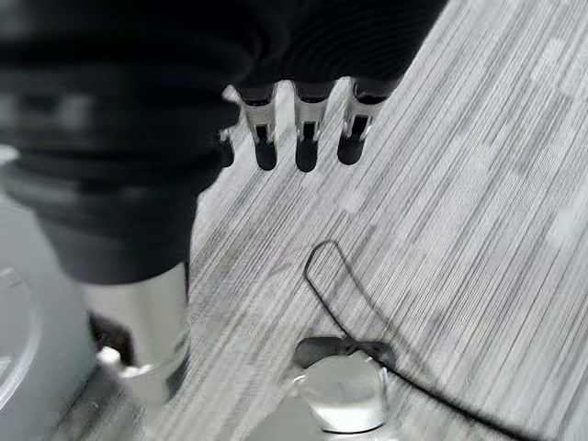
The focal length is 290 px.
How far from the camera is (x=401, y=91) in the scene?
2.111 ft

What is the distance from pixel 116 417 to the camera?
0.569 m

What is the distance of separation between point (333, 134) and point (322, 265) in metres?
0.293

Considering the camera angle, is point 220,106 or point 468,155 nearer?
point 220,106

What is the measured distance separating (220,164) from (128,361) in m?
0.072

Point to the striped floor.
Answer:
(458, 184)

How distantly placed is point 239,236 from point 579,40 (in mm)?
835

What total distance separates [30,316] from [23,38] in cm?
47.7

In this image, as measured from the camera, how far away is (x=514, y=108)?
59.3 cm

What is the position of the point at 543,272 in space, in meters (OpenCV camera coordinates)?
(0.486, 0.070, 0.535)

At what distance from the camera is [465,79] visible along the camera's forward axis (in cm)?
62.2

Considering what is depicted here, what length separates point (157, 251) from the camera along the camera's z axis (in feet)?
0.194

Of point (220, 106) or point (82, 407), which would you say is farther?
point (82, 407)

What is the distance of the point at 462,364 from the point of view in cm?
52.1

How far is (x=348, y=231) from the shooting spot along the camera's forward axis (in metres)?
0.591

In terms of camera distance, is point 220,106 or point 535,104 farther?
point 535,104

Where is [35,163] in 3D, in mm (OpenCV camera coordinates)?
(-36, -10, 42)

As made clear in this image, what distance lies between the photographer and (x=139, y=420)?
561 millimetres
